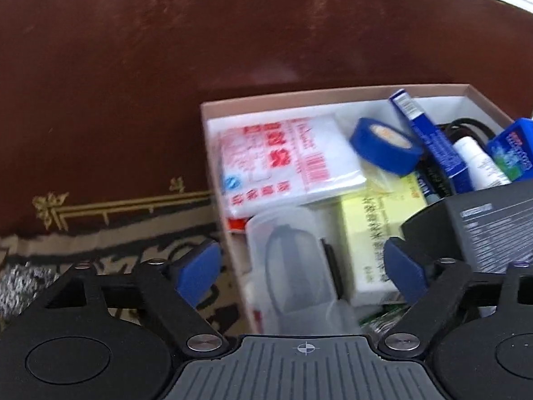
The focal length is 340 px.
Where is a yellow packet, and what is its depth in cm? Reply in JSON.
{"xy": [373, 232], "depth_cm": 20.7}
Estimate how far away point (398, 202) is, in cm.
22.3
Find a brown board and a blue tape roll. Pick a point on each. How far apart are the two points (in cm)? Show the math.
Brown board: at (155, 74), depth ≈ 24.8 cm
Blue tape roll: at (384, 146), depth ≈ 23.5 cm
Difference across the image ≈ 18.8 cm
Depth difference = 24.8 − 23.5 = 1.3 cm
Distance = √(difference across the image² + depth difference²) = √(18.8² + 1.3²) = 18.8 cm
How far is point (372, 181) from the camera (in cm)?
23.5
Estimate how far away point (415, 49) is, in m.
0.32
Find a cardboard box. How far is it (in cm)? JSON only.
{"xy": [335, 94], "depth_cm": 30.2}
